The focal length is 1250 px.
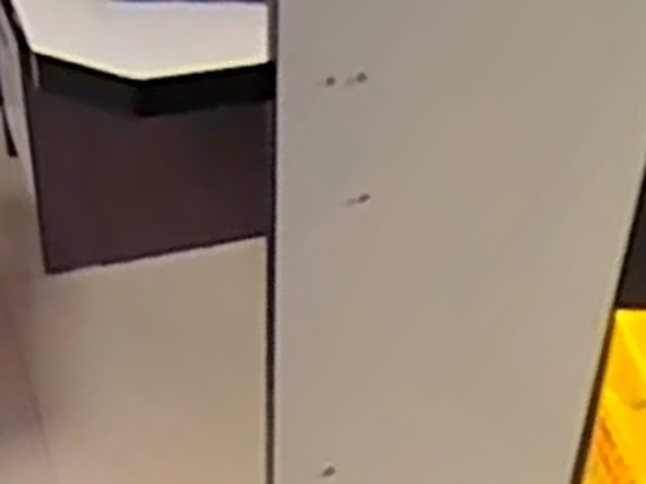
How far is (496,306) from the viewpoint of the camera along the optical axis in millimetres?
894

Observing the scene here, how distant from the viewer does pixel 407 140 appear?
2.516ft

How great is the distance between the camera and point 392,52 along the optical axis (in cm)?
71.8

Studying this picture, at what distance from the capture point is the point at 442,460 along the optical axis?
38.09 inches

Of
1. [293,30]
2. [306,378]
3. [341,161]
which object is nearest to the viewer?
[293,30]

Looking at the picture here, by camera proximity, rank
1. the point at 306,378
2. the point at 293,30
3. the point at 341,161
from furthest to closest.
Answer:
the point at 306,378, the point at 341,161, the point at 293,30

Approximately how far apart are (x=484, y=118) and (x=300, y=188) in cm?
13.3

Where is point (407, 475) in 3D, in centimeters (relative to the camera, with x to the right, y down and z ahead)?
(6.6, 18.2, 96.3)

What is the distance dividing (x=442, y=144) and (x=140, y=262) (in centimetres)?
100.5

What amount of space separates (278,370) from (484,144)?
0.664 ft

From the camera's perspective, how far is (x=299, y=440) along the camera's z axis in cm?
88.7

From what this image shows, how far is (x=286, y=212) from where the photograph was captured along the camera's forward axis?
2.446ft

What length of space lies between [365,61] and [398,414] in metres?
0.310

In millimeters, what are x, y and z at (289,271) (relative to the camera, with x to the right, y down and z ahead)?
(-21, 18, 780)

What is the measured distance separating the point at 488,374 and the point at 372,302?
14.6cm

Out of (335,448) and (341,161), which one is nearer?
(341,161)

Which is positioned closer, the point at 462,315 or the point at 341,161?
the point at 341,161

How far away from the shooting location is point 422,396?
91.3 centimetres

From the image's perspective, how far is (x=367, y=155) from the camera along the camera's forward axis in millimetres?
754

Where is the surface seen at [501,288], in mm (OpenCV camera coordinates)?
(128, 33, 891)

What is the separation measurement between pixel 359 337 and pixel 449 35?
22.4 centimetres

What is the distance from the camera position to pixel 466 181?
0.814m
